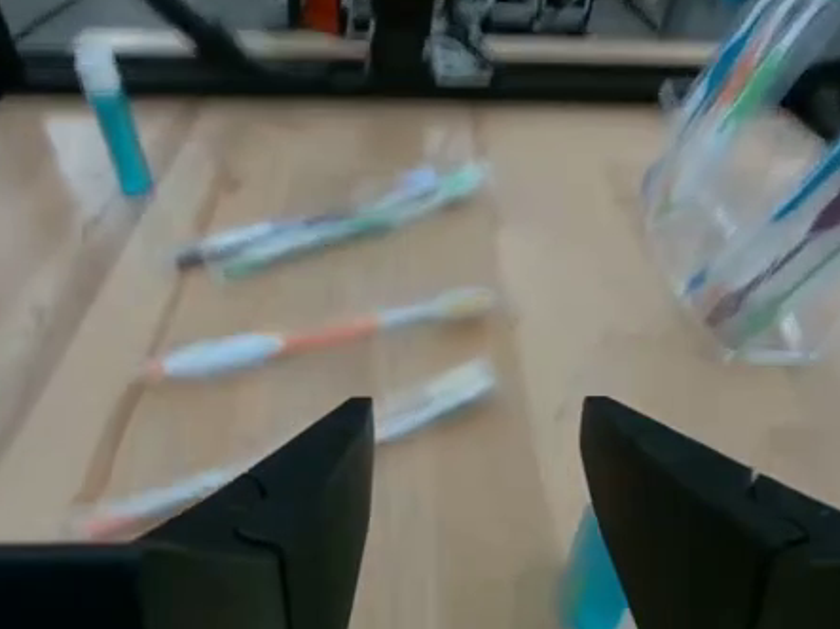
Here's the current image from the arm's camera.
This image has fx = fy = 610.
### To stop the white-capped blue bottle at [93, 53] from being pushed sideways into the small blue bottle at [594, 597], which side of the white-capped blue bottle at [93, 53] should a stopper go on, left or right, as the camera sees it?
right

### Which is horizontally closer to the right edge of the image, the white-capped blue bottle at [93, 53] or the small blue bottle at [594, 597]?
the small blue bottle

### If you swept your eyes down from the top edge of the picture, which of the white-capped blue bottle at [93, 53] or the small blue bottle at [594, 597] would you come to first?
the white-capped blue bottle

